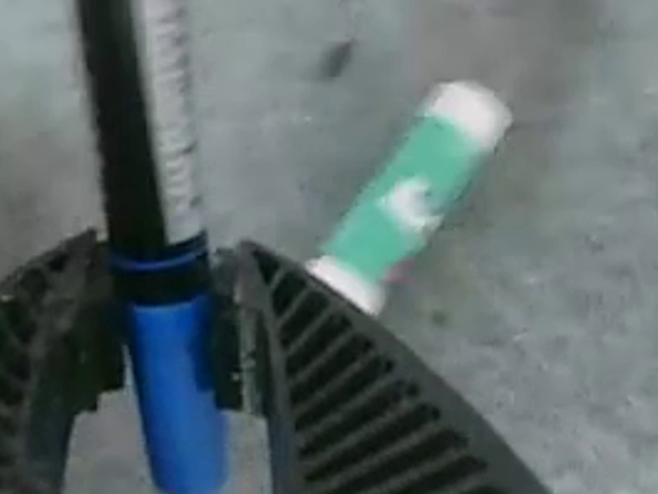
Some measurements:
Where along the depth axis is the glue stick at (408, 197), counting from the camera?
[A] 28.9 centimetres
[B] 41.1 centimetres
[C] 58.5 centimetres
[A] 28.9 centimetres
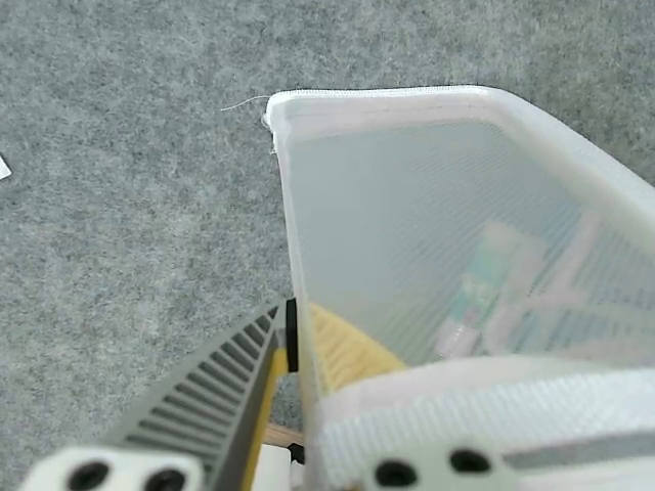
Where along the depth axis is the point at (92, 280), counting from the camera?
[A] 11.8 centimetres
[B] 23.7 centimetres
[B] 23.7 centimetres
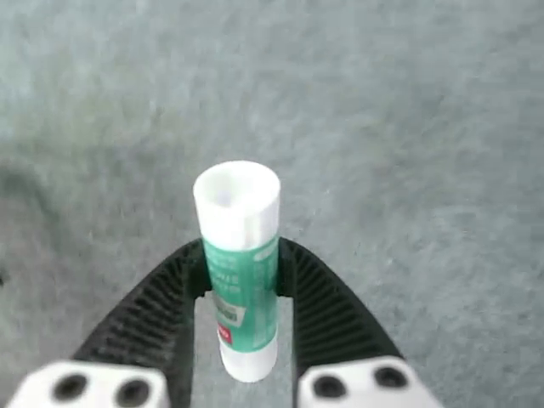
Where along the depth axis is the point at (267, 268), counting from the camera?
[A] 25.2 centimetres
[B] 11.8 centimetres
[B] 11.8 centimetres
